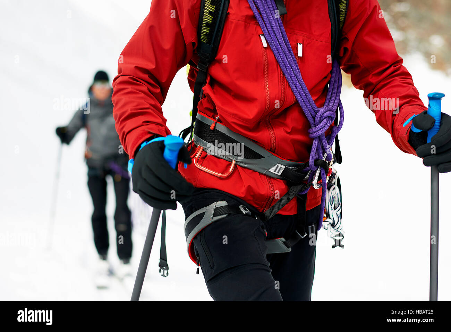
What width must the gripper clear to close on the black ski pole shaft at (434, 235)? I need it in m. 0.020 m
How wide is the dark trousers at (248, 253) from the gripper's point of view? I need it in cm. 37.3 cm
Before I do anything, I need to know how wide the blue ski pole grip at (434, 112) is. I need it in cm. 3.6 cm
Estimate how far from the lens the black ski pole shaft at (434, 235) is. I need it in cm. 179.7 cm
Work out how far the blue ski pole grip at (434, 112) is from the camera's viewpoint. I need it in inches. 68.4 in
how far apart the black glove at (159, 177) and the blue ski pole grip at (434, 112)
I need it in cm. 75.6 cm
